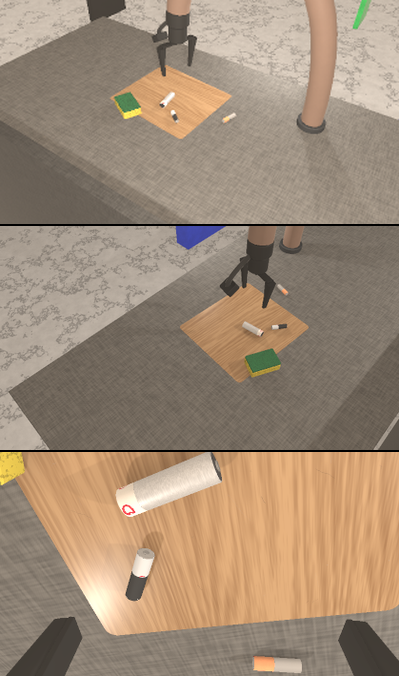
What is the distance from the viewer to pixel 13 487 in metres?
0.211

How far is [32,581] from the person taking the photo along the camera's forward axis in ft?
0.878

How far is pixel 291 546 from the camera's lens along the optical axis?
22.1 cm

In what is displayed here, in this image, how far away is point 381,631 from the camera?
27.1 cm

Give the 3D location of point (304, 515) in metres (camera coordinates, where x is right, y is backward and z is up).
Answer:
(0.078, -0.204, 0.036)

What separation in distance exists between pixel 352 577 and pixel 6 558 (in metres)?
0.301

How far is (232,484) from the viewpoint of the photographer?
19.5 cm

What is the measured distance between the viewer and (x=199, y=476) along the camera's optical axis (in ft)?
0.565

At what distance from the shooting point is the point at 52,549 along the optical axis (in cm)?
24.3

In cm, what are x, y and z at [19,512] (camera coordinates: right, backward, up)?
(-14.1, -22.4, 4.1)

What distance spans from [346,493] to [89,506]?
0.188 metres

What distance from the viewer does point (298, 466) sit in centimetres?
18.4

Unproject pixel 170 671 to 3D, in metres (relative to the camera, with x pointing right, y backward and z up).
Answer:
(-0.033, -0.339, -0.127)

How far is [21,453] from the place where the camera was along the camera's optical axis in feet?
0.632
